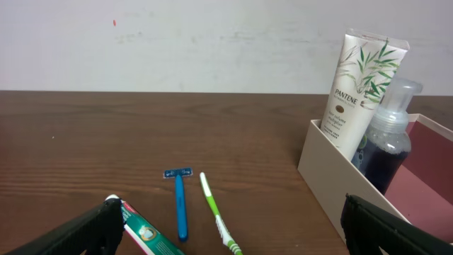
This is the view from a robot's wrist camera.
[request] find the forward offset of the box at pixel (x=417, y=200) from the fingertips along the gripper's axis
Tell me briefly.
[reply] 17.4 cm from the fingertips.
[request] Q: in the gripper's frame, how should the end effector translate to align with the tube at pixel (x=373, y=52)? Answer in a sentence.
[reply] I'd say 14.9 cm right and 3.9 cm up.
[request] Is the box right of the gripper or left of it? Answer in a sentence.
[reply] I'd say right.
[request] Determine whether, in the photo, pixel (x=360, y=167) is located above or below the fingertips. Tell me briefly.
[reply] Pixel (x=360, y=167) appears above the fingertips in the photo.
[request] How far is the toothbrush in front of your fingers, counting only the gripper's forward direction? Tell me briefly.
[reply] Something like 9.7 cm.
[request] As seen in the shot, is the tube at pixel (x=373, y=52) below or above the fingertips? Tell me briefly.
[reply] The tube at pixel (x=373, y=52) appears above the fingertips in the shot.
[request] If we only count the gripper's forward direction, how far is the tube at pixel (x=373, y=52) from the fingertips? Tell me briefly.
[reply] Approx. 17.4 cm.
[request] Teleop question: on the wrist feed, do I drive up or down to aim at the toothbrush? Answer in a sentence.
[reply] Nudge it down.
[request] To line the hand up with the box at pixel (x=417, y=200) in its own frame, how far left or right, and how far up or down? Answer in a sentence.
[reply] You'd move 26.9 cm right and 16.2 cm down.
